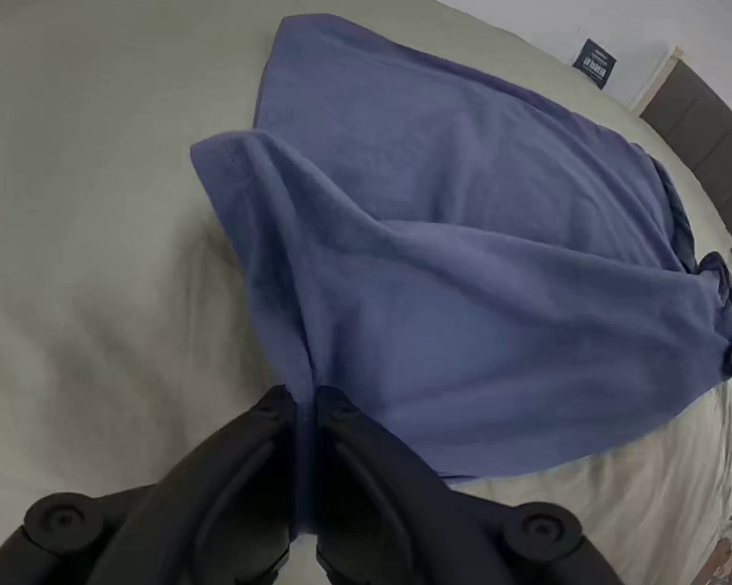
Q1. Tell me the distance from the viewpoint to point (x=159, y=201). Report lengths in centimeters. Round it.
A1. Around 14cm.

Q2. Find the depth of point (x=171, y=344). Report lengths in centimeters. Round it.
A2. Looks like 12cm.

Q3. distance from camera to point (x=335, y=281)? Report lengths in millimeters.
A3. Point (x=335, y=281) sits about 142mm away.

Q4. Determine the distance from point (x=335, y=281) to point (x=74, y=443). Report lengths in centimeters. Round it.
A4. ~13cm

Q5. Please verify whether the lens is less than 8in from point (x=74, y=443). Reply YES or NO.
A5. YES

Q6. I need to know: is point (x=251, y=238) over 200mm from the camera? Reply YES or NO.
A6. NO

